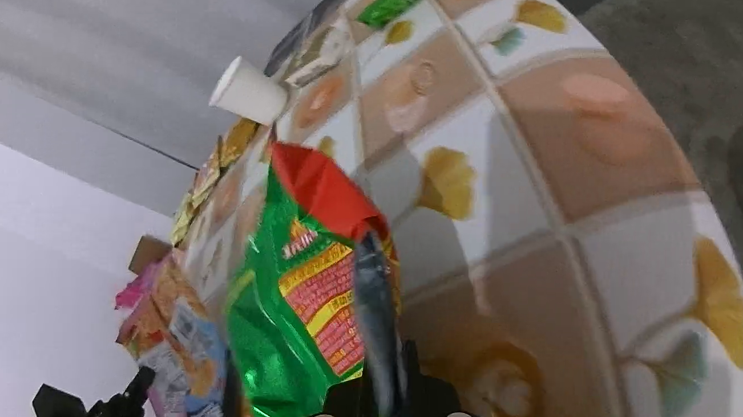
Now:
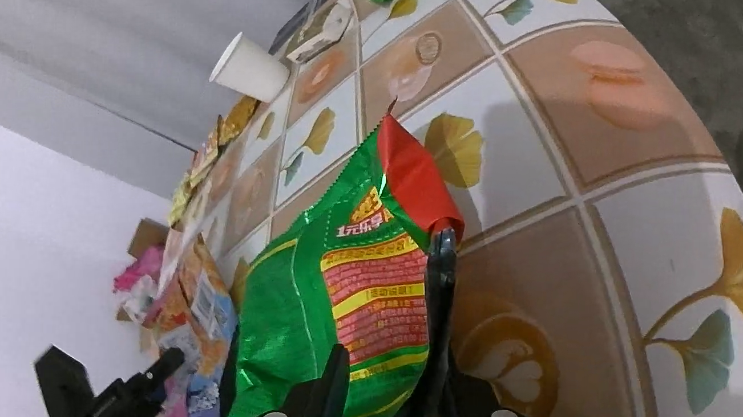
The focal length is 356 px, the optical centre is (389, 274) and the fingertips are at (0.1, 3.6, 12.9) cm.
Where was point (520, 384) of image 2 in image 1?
[511, 401]
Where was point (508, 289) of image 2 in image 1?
[496, 316]
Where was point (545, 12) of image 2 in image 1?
[536, 42]
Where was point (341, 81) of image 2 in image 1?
[340, 108]
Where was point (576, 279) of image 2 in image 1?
[560, 306]
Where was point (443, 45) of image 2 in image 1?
[437, 76]
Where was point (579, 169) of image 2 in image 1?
[564, 203]
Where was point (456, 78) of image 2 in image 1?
[450, 110]
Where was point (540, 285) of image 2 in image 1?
[527, 312]
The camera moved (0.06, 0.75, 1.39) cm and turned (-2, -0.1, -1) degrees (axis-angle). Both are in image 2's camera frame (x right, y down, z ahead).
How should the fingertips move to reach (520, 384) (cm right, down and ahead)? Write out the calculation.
In image 1: (511, 401)
Lens distortion: noticeable, but triangulation still works here
With the camera's turn undone = (511, 401) rotated by (2, 0.1, 1) degrees = (508, 389)
Shift in x = 508 - 520 = -12 px
Pixels from centre = 508 - 389 = 119 px
Depth = (focal length × move right - pixels from centre × move ahead) / shift = (356 × 0.06 - 119 × 1.39) / (-12) = (21.36 - 165.41) / (-12) = -144.05 / (-12) = 12.0 cm
Right of the camera ≈ 4.8 cm
Down from the camera ≈ 4.0 cm
Offset = (right, down, depth) - fingertips = (4.8, 4.0, 12.0) - (0.1, 3.6, 12.9) = (4.7, 0.4, -0.9) cm
Between the fingers? maybe
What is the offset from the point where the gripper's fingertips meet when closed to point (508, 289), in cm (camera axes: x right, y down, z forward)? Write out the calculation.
In image 1: (496, 316)
Lens distortion: too large to triangulate
Depth by eye ≈ 12.9 cm
Right of the camera ≈ 4.5 cm
Down from the camera ≈ 0.6 cm
Offset = (right, down, depth) - fingertips = (4.5, 0.6, 12.9) - (0.1, 3.6, 12.9) = (4.4, -3.0, 0.0) cm
Between the fingers? no
